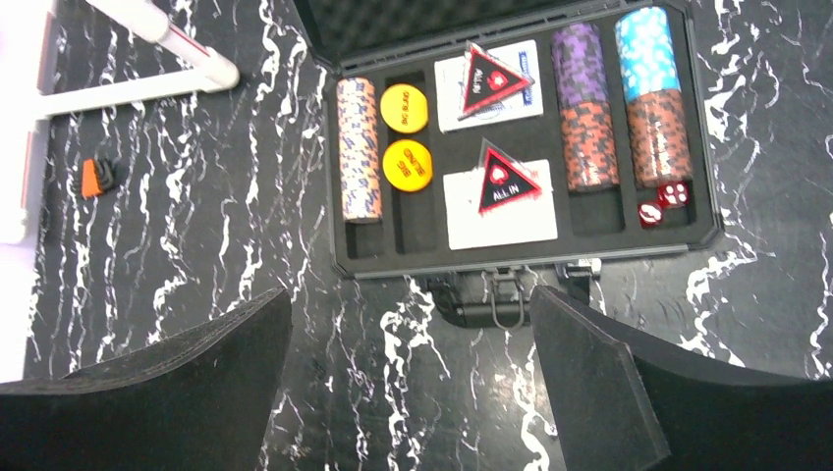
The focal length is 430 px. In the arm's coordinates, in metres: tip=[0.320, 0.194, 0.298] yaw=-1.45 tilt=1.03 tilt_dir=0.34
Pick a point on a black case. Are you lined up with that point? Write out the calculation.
Black case: at (380, 39)
Spot straight below the gripper: (509, 291)
Error right in the picture ≈ -0.109 m
Error up in the picture ≈ 0.246 m
Picture right, in the arm's axes = (cos(yaw), sin(yaw)) = (cos(-1.45), sin(-1.45)) = (0.121, -0.993)
Picture up, in the arm's axes = (-sin(yaw), cos(yaw)) = (0.993, 0.121)
Move = error right * picture right + error up * picture up = -0.109 * (0.121, -0.993) + 0.246 * (0.993, 0.121) = (0.231, 0.138) m
Target = tip + move = (0.320, 0.194) + (0.231, 0.138) = (0.551, 0.332) m
Length of the move = sqrt(0.231^2 + 0.138^2) = 0.269 m
Lined up (within 0.02 m)? 0.269 >= 0.02, so no
